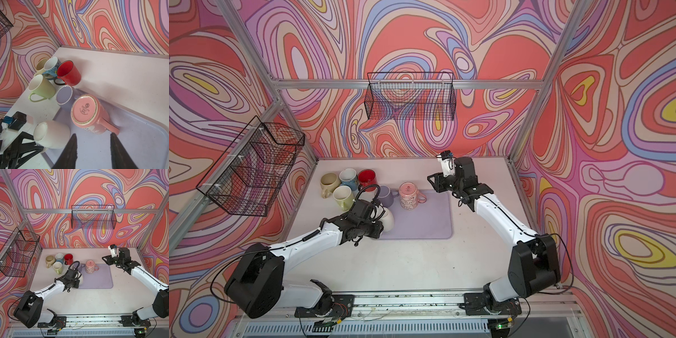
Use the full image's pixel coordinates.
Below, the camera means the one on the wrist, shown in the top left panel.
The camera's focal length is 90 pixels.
Q: How much depth separates point (x=66, y=156) from point (x=62, y=53)? Roughly is fine. Reply in plain English.
A: Depth difference is 625 mm.
Q: How much depth separates the white mug seen at (x=52, y=134) from point (x=62, y=64)? Roughly is fine. Reply in plain English.
A: Depth difference is 160 mm.
Q: How much depth separates point (x=151, y=68) from point (x=18, y=13)? Roughly is fine. Reply in plain English.
A: Depth difference is 242 mm.
